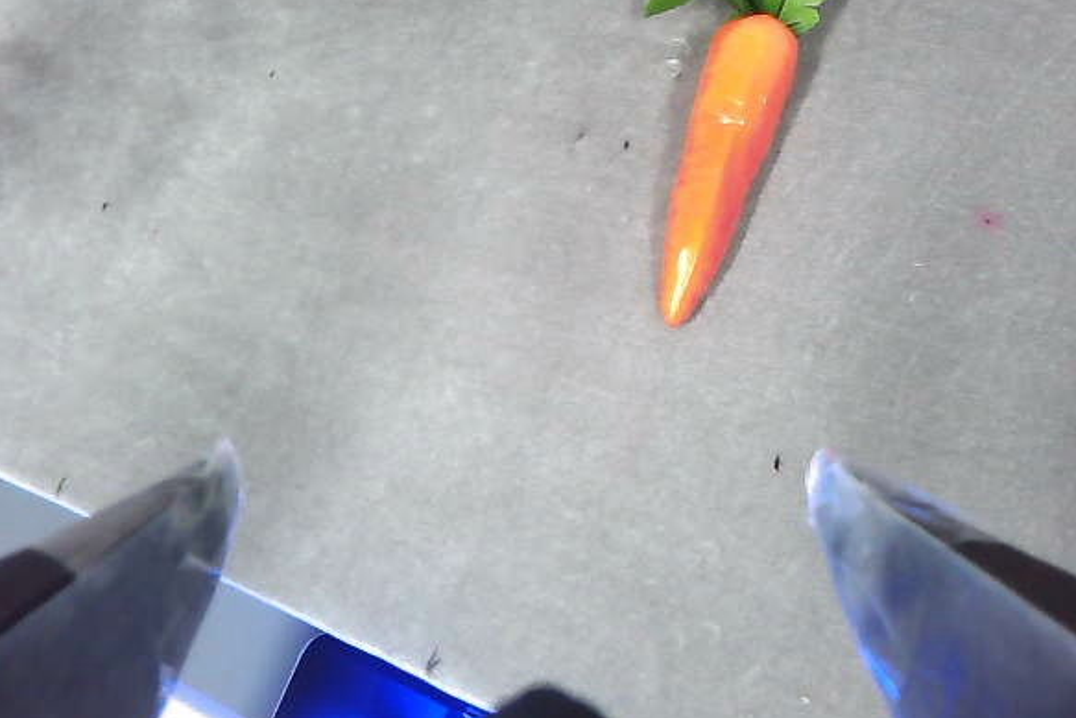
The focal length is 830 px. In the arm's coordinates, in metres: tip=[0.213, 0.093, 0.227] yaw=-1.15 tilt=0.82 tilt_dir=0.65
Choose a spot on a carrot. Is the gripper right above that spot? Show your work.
Carrot: pixel (724, 157)
Spot straight below the gripper: (656, 597)
Offset right in the picture ≈ 0.041 m
Offset up in the picture ≈ 0.170 m
Picture right, in the arm's axes = (cos(yaw), sin(yaw)) = (cos(-1.15), sin(-1.15)) = (0.408, -0.913)
Picture up, in the arm's axes = (-sin(yaw), cos(yaw)) = (0.913, 0.408)
Move = offset right × picture right + offset up × picture up = 0.041 × (0.408, -0.913) + 0.170 × (0.913, 0.408) = (0.172, 0.032) m
New position = tip + move = (0.213, 0.093) + (0.172, 0.032) = (0.385, 0.125) m
Distance to move = √(0.172² + 0.032²) = 0.175 m
Lined up (within 0.02 m)? 0.175 ≥ 0.02, so no
